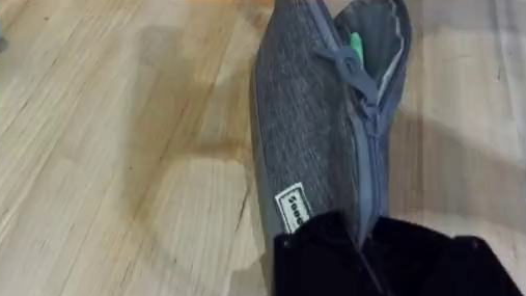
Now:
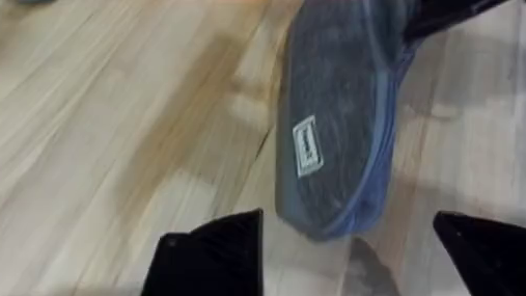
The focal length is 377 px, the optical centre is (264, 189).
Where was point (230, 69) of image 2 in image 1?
[193, 130]
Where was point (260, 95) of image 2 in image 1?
[232, 153]
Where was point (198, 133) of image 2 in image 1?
[167, 212]
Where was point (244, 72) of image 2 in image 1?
[209, 130]
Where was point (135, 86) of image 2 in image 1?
[87, 172]
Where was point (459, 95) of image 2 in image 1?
[449, 108]
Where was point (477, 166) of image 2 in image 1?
[486, 186]
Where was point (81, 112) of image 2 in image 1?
[28, 216]
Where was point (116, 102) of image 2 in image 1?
[68, 195]
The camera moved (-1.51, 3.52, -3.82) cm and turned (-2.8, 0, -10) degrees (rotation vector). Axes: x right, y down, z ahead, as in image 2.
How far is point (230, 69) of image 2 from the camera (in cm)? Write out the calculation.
In image 1: (193, 130)
Lens distortion: small
Corrected for the turn = (193, 130) rotated by (2.8, 0, 10) degrees = (205, 99)
Disparity in y = 99 - 69 = 30 px
Pixels from centre = 99 - 189 = -90 px
Depth = (focal length × move down - pixels from centre × move ahead) / disparity = (377 × 3.52 - (-90) × (-3.82)) / 30 = (1327.04 - 343.8) / 30 = 983.24 / 30 = 32.8 cm
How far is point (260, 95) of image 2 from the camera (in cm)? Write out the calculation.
In image 1: (232, 153)
Lens distortion: small
Corrected for the turn = (232, 153) rotated by (2.8, 0, 10) degrees = (240, 129)
Disparity in y = 129 - 95 = 34 px
Pixels from centre = 129 - 189 = -60 px
Depth = (focal length × move down - pixels from centre × move ahead) / disparity = (377 × 3.52 - (-60) × (-3.82)) / 34 = (1327.04 - 229.2) / 34 = 1097.84 / 34 = 32.3 cm
